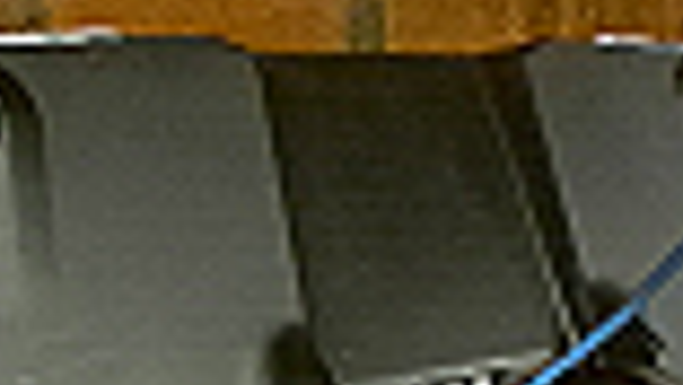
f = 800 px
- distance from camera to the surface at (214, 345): 0.423 m
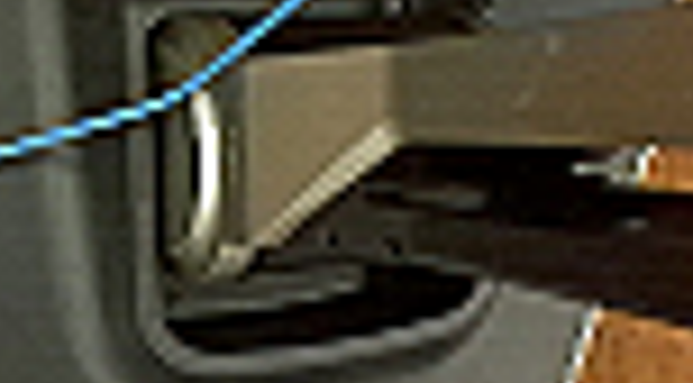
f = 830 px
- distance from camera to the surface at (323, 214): 0.304 m
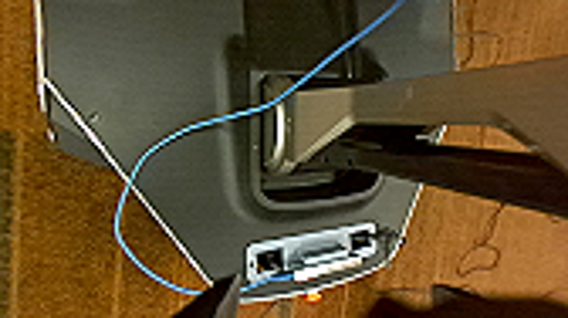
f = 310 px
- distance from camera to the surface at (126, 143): 0.350 m
